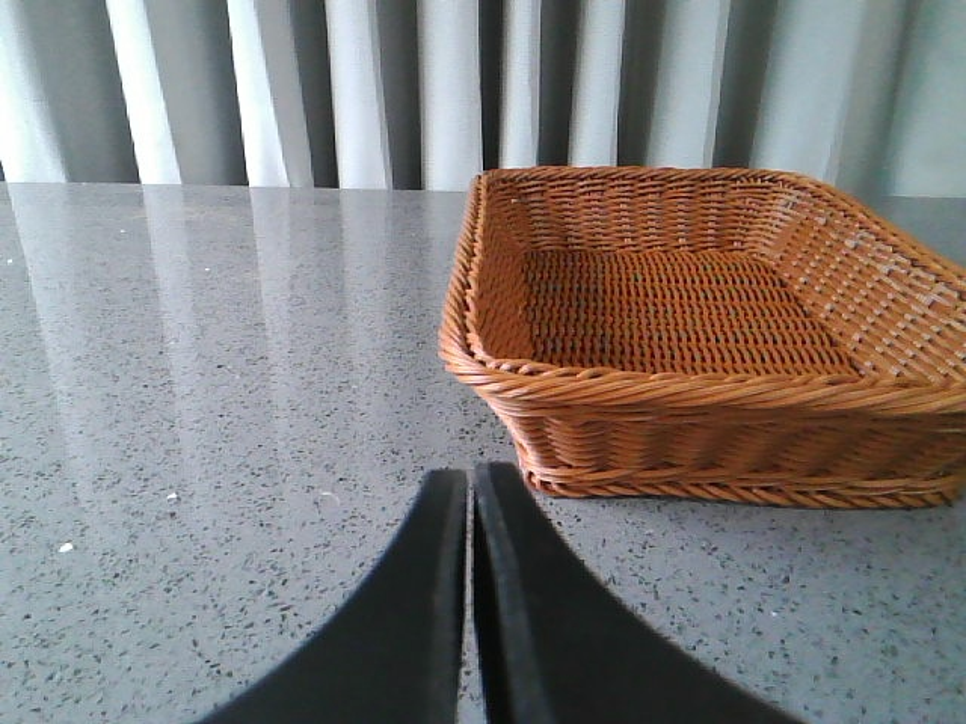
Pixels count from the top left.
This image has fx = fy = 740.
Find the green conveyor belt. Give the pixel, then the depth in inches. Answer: I'd need a view that shows the green conveyor belt, and this one doesn't.
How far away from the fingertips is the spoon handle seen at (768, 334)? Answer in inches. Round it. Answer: I can't see the spoon handle here.
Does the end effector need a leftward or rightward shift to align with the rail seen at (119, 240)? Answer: I can't see the rail here.
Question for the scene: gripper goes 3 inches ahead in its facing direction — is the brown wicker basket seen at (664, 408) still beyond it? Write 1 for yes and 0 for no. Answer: 1
